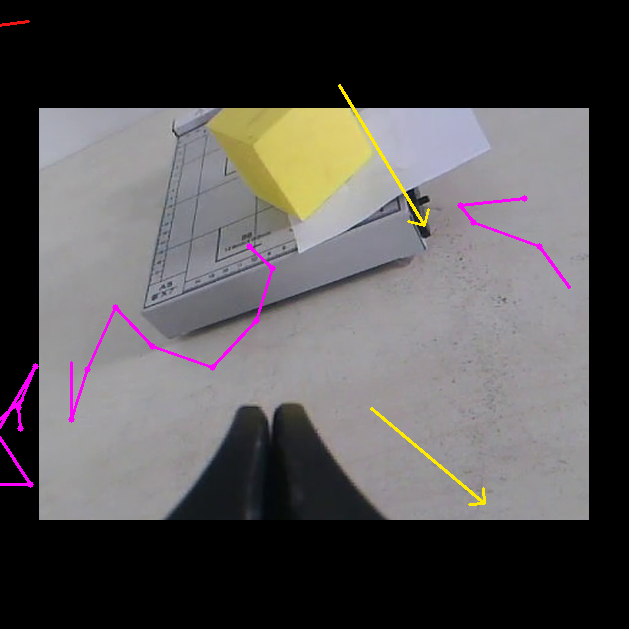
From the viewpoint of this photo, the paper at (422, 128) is 352 mm away.
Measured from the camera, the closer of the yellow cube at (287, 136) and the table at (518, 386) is the table.
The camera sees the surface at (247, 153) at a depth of 334 mm.
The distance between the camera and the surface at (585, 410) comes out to 260 mm.
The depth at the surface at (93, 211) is 587 mm.
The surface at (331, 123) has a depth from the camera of 337 mm.
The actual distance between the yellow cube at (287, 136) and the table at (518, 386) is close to 173 mm.
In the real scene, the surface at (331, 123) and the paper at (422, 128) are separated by 55 mm, point to point.
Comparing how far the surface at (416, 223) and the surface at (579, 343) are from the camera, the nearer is the surface at (579, 343).
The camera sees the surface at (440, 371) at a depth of 302 mm.
